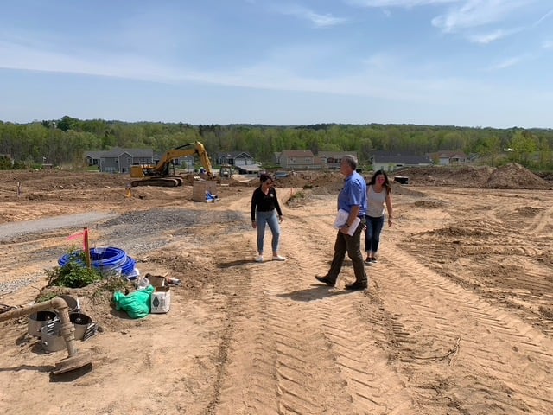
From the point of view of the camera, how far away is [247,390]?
12.3 feet

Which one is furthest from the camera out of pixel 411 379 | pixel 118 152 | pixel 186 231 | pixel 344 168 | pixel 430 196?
pixel 118 152

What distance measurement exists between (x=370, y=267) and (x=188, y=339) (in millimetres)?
3836

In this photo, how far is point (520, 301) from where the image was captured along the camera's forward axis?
6.01 meters

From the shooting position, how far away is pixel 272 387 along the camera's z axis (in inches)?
148

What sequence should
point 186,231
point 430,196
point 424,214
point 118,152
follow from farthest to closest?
point 118,152, point 430,196, point 424,214, point 186,231

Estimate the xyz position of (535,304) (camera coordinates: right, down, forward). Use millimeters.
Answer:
(3436, 1291, 5887)

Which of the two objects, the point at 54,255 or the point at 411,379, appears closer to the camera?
the point at 411,379

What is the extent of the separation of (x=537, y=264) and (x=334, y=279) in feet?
13.9

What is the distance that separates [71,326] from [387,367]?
2.99 meters

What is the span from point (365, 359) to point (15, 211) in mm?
16885

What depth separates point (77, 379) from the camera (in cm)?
390

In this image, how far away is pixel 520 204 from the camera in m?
19.6

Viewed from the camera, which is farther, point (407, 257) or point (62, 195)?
point (62, 195)

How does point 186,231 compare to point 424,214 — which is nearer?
point 186,231

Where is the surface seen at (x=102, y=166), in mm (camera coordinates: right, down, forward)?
(-30187, -7116, 76875)

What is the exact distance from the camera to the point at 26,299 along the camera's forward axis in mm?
6258

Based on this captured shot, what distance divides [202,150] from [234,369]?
26.1 metres

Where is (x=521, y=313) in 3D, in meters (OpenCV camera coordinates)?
(3.05, 1.32, 5.53)

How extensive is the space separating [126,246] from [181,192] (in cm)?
1674

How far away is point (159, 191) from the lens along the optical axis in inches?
1016

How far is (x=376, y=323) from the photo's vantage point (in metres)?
5.15

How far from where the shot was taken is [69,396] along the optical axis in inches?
143
